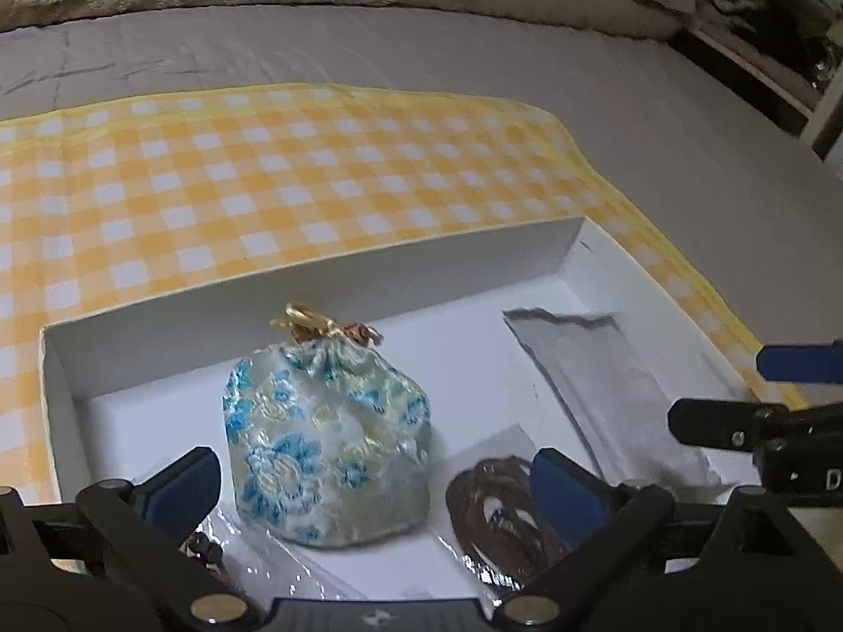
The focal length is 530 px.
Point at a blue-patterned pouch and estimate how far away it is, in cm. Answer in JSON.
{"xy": [327, 429], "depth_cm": 18.8}
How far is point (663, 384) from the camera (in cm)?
29.8
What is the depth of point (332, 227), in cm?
32.8
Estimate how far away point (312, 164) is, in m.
0.367
